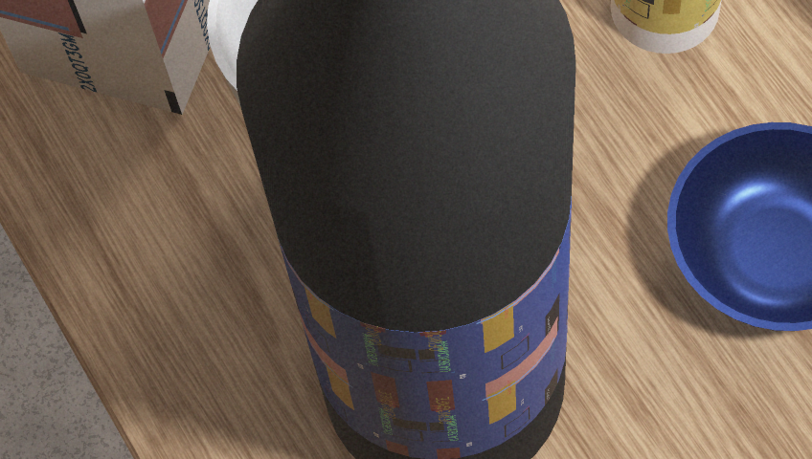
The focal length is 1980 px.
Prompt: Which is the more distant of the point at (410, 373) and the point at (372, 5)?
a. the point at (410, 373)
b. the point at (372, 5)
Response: a

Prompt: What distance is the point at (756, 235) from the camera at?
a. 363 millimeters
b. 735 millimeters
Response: b

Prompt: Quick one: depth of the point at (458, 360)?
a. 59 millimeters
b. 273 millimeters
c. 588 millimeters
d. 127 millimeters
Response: c

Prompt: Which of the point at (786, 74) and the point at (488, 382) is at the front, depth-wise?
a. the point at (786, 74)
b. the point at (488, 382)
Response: b

